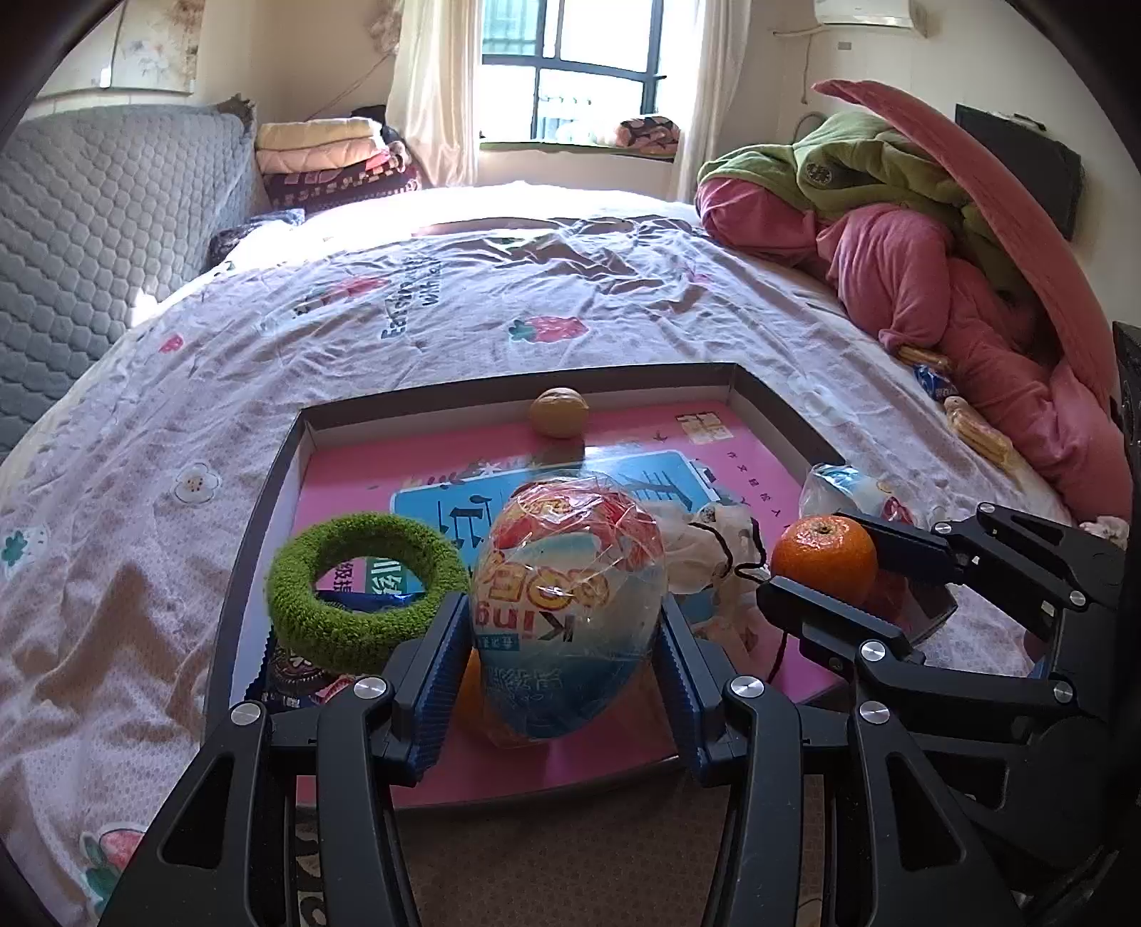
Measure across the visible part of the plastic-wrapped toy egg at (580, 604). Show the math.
Physical span ≈ 4.7 cm
Endpoints: (472, 616), (662, 595)
Span in pixels = √((662 - 472)² + (616 - 595)²) = 191 px
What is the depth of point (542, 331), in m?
0.388
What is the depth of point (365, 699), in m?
0.072
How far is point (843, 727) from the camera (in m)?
0.065
